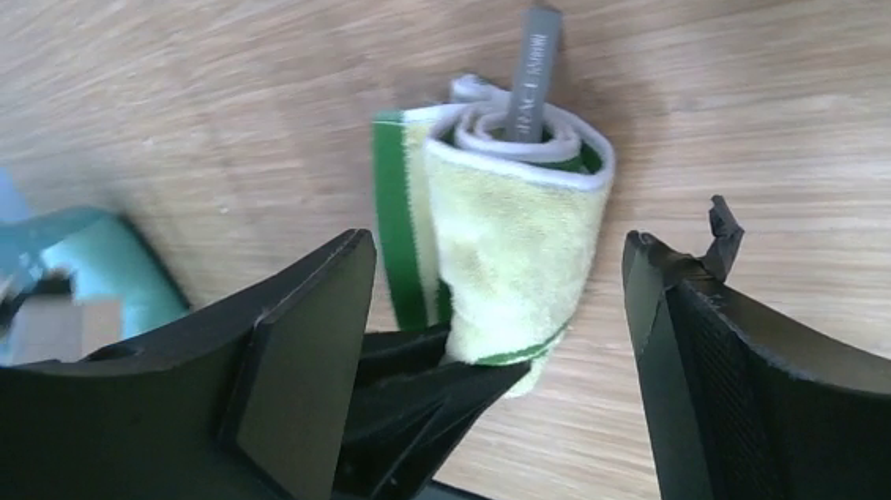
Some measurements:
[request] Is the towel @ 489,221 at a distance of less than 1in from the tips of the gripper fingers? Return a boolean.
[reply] false
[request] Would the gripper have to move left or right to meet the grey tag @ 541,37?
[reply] right
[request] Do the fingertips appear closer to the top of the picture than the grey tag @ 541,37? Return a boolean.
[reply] false
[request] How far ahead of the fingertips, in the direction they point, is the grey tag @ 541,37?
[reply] 8.8cm
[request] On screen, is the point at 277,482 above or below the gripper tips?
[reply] below
